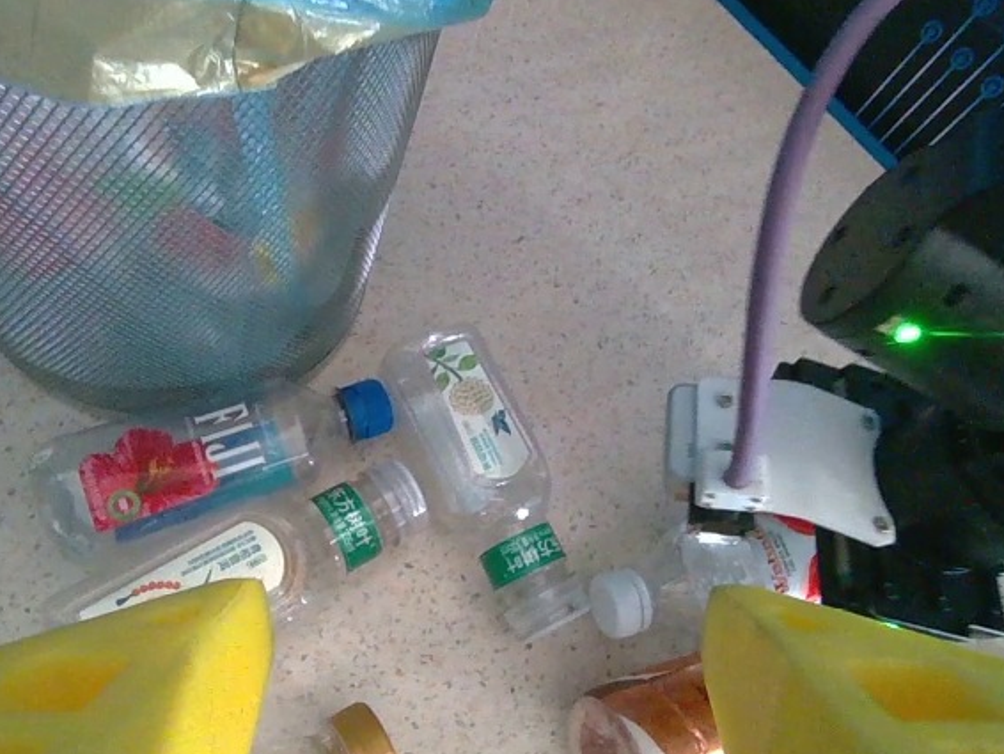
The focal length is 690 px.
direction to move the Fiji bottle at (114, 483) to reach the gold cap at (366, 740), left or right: right
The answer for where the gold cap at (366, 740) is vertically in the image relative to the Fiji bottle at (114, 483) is down.
